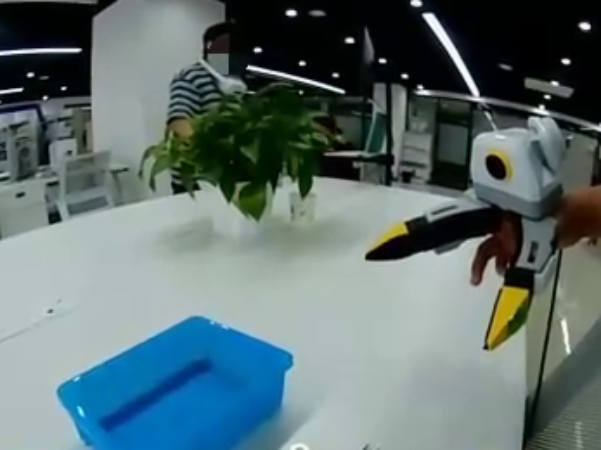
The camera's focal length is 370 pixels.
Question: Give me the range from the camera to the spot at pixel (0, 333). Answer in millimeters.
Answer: 356 millimeters

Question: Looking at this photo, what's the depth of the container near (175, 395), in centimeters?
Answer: 29.5 centimeters

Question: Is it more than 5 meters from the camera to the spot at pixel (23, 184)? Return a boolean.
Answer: False

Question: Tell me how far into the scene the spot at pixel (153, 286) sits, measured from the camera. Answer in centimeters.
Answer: 53.5 centimeters

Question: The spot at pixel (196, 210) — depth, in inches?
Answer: 42.3 inches

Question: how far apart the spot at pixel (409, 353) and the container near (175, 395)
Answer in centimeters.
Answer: 26.6 centimeters

